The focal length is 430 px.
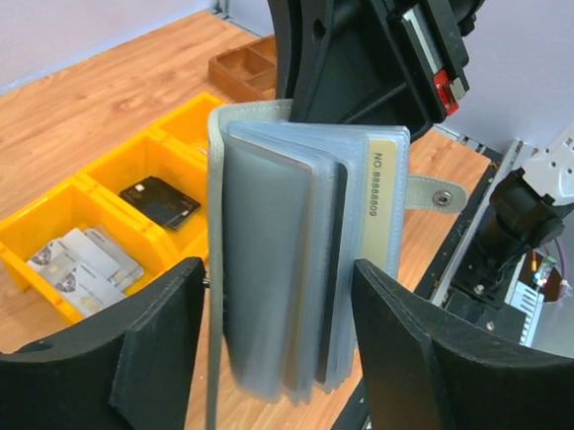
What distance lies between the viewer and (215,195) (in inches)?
5.63

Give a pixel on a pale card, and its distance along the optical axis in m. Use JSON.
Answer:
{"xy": [384, 201], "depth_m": 0.152}

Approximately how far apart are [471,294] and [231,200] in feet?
1.715

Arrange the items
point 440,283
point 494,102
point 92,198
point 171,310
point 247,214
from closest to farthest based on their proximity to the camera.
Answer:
point 171,310
point 247,214
point 92,198
point 440,283
point 494,102

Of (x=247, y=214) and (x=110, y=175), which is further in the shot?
(x=110, y=175)

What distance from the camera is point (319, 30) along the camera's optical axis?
0.555 ft

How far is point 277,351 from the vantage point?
0.149 metres

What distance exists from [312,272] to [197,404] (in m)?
0.359

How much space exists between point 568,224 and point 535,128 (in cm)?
19.8

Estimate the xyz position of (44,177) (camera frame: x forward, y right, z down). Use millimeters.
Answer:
(587, -341, -53)

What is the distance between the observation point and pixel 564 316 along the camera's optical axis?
587 millimetres

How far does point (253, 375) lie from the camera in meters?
0.153

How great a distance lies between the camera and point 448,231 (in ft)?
2.134

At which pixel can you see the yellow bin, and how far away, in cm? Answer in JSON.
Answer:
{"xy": [13, 241], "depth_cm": 46.0}

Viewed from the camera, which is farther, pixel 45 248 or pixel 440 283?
pixel 440 283

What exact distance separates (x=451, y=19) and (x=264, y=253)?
0.397 ft

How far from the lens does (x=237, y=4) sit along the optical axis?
100.3 centimetres

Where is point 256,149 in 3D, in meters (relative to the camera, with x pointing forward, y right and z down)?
(0.136, -0.010, -0.021)

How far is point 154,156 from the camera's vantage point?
0.582 m
